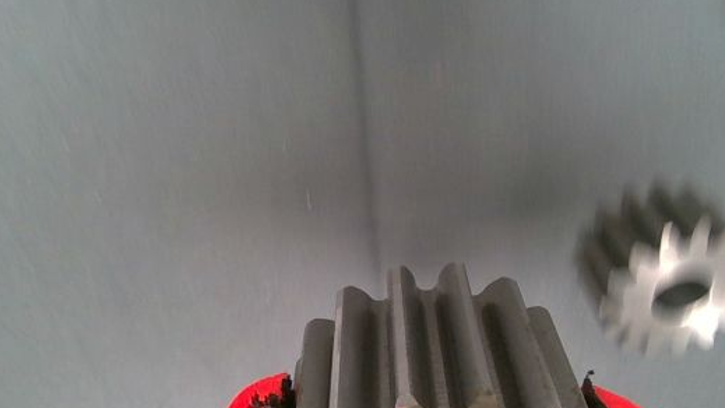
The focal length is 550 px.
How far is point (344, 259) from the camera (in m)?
0.167
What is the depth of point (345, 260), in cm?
16.7
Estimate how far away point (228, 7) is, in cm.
12.5
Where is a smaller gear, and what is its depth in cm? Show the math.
Location: (674, 274)
Opposite edges: (620, 340), (711, 210)
Apparent span = sqrt((711 - 620)**2 + (340 - 210)**2) = 159 px
Actual span ~ 4.5 cm
Distance from the camera = focal length * actual span / apparent span = 550 * 4.5 / 159 = 15.6 cm
